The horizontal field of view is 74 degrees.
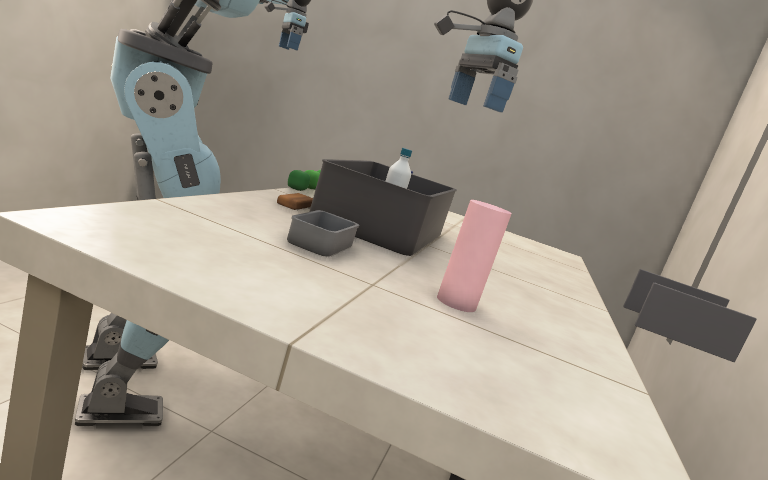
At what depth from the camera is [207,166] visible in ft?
4.28

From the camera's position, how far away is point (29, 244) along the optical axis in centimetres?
65.5

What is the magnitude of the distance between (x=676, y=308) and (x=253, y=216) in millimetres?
897

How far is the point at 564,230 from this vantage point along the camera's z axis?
8.160ft

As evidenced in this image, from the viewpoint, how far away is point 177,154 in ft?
4.16

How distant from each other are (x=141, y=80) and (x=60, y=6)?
1.71 metres

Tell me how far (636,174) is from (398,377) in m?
2.19

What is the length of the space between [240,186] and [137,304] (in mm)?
2446

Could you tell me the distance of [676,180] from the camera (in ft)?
7.60

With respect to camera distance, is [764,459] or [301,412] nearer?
[764,459]

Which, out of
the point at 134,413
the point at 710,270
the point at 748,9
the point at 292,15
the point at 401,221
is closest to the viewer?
the point at 401,221

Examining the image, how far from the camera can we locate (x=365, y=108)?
269.0 cm

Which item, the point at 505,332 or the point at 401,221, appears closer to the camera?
the point at 505,332

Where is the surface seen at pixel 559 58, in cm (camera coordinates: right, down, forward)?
(82.7, -85.6, 238.8)

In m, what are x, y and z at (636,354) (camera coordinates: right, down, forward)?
(1.153, 0.523, 2.312)

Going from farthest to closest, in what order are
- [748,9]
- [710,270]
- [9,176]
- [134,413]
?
[9,176]
[748,9]
[710,270]
[134,413]

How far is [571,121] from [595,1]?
53.9cm

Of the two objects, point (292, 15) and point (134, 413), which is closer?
point (134, 413)

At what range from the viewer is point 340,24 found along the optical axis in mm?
2666

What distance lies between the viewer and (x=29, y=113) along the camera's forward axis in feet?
7.99

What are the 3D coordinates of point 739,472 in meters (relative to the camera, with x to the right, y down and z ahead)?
(0.869, 0.569, 1.238)

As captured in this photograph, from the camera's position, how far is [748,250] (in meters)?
1.61

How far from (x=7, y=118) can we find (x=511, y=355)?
261.7 cm
